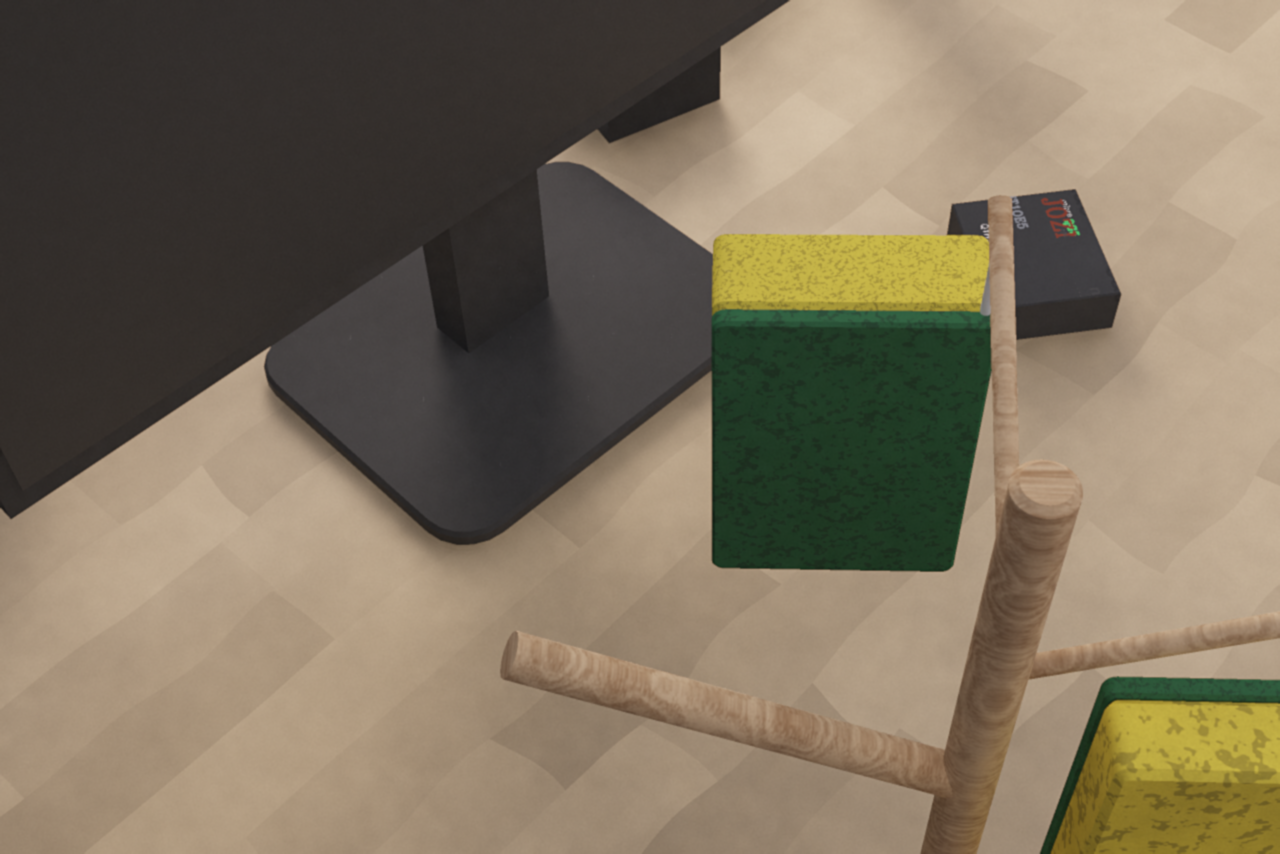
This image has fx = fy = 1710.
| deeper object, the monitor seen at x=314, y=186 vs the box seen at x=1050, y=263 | the box |
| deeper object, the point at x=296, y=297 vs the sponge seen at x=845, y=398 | the point at x=296, y=297 |
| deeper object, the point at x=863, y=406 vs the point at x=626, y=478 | the point at x=626, y=478 |
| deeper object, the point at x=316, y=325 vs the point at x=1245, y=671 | the point at x=316, y=325 |
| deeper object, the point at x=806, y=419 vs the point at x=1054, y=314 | the point at x=1054, y=314 |
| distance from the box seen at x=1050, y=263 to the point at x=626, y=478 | 244 mm |
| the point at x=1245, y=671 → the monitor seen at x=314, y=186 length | 451 mm |
